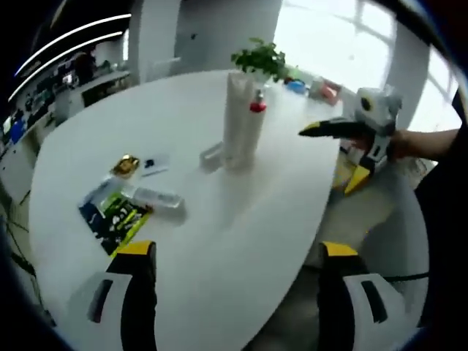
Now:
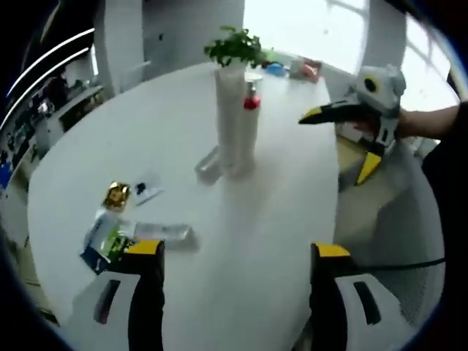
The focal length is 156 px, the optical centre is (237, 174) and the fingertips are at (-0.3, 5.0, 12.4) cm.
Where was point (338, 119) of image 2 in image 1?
[336, 134]
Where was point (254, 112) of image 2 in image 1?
[258, 116]
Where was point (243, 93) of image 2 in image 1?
[250, 98]
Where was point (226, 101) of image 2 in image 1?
[234, 102]
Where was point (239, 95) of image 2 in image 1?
[247, 99]
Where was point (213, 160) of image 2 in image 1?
[216, 151]
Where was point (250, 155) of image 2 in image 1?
[250, 152]
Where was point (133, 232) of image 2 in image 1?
[132, 195]
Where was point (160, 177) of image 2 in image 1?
[169, 157]
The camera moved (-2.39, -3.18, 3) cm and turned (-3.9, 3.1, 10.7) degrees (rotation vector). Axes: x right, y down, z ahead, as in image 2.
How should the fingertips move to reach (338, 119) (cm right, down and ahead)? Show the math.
Match in image 1: (336, 134)
Lens distortion: too large to triangulate
Estimated depth ≈ 22.1 cm
Right of the camera ≈ 17.8 cm
Down from the camera ≈ -9.8 cm
Offset = (right, down, depth) - fingertips = (17.8, -9.8, 22.1) - (-0.3, 5.0, 12.4) = (18.1, -14.8, 9.7) cm
Would the fingertips close on that exact spot? no
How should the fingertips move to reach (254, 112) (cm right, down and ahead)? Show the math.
Match in image 1: (258, 116)
Lens distortion: small
Corrected for the turn = (258, 116) rotated by (3.9, -3.1, -10.7) degrees = (238, 102)
Disparity in x = 238 - 254 = -16 px
Pixels from centre = 238 - 237 = 1 px
Depth = (focal length × move right - pixels from centre × move ahead) / disparity = (156 × (-2.39) - 1 × 3) / (-16) = (-372.84 - 3) / (-16) = -375.84 / (-16) = 23.5 cm
Right of the camera ≈ 2.6 cm
Down from the camera ≈ -9.9 cm
Offset = (right, down, depth) - fingertips = (2.6, -9.9, 23.5) - (-0.3, 5.0, 12.4) = (2.9, -14.9, 11.1) cm
Would the fingertips close on that exact spot? no
